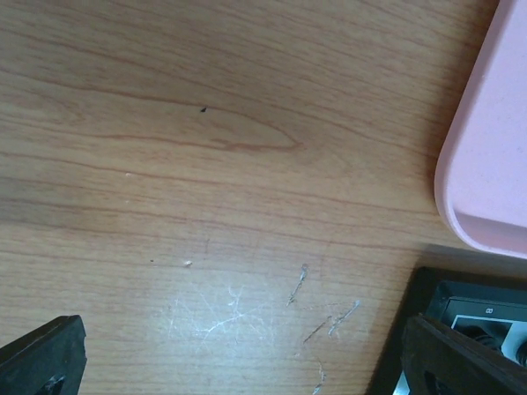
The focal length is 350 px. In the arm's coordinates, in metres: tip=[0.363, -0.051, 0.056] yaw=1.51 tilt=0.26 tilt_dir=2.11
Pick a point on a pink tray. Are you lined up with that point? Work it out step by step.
Pink tray: at (480, 175)
Where the gripper would land: (220, 269)
Gap right in the image ≈ 0.111 m
Gap up in the image ≈ 0.034 m
Image right, in the arm's axes = (cos(yaw), sin(yaw)) = (cos(1.51), sin(1.51)) = (0.061, 0.998)
Image up, in the arm's axes = (-sin(yaw), cos(yaw)) = (-0.998, 0.061)
Move = gap right · image right + gap up · image up = 0.111 · (0.061, 0.998) + 0.034 · (-0.998, 0.061) = (-0.027, 0.113) m
New position = tip + move = (0.363, -0.051) + (-0.027, 0.113) = (0.336, 0.062) m
Length of the move = √((-0.027)² + 0.113²) = 0.116 m
Lined up (within 0.02 m)? 0.116 ≥ 0.02, so no
